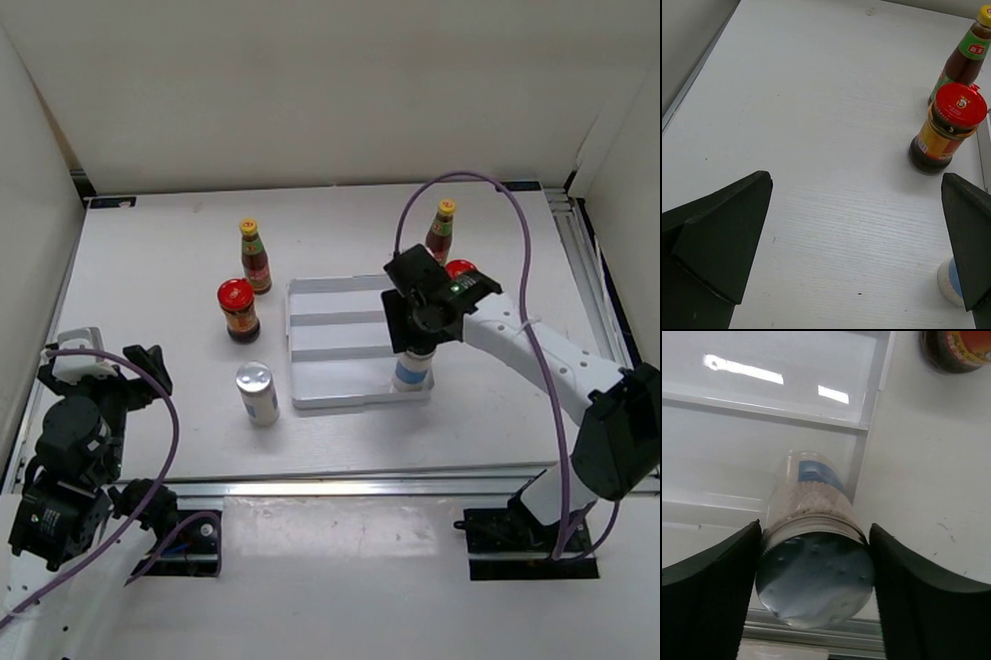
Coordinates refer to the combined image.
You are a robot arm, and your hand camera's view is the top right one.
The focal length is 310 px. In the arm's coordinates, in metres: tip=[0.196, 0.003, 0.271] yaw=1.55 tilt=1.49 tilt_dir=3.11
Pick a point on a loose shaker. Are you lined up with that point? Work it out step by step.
Loose shaker: pixel (947, 280)
Going straight down, the gripper lands at: (822, 281)
Offset right in the image ~ 0.145 m
Offset up in the image ~ 0.001 m
Image right, in the arm's axes = (cos(yaw), sin(yaw)) = (cos(1.55), sin(1.55)) = (0.021, 1.000)
Image up, in the arm's axes = (-sin(yaw), cos(yaw)) = (-1.000, 0.021)
Move = offset right * image right + offset up * image up = 0.145 * (0.021, 1.000) + 0.001 * (-1.000, 0.021) = (0.002, 0.145) m
New position = tip + move = (0.196, 0.003) + (0.002, 0.145) = (0.198, 0.148) m
Length of the move = sqrt(0.002**2 + 0.145**2) = 0.145 m
Lined up (within 0.02 m)? 0.145 >= 0.02, so no
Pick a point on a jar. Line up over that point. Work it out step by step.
Jar: pixel (949, 126)
Going straight down, the gripper lands at: (822, 281)
Offset right in the image ~ 0.131 m
Offset up in the image ~ 0.156 m
Image right, in the arm's axes = (cos(yaw), sin(yaw)) = (cos(1.55), sin(1.55)) = (0.021, 1.000)
Image up, in the arm's axes = (-sin(yaw), cos(yaw)) = (-1.000, 0.021)
Move = offset right * image right + offset up * image up = 0.131 * (0.021, 1.000) + 0.156 * (-1.000, 0.021) = (-0.153, 0.134) m
New position = tip + move = (0.196, 0.003) + (-0.153, 0.134) = (0.043, 0.137) m
Length of the move = sqrt((-0.153)**2 + 0.134**2) = 0.203 m
Lined up to begin with (within 0.02 m)? 0.203 >= 0.02, so no
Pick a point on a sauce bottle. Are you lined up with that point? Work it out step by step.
Sauce bottle: pixel (971, 51)
Going straight down, the gripper lands at: (822, 281)
Offset right in the image ~ 0.172 m
Offset up in the image ~ 0.277 m
Image right, in the arm's axes = (cos(yaw), sin(yaw)) = (cos(1.55), sin(1.55)) = (0.021, 1.000)
Image up, in the arm's axes = (-sin(yaw), cos(yaw)) = (-1.000, 0.021)
Move = offset right * image right + offset up * image up = 0.172 * (0.021, 1.000) + 0.277 * (-1.000, 0.021) = (-0.273, 0.178) m
New position = tip + move = (0.196, 0.003) + (-0.273, 0.178) = (-0.077, 0.181) m
Length of the move = sqrt((-0.273)**2 + 0.178**2) = 0.326 m
Lined up (within 0.02 m)? 0.326 >= 0.02, so no
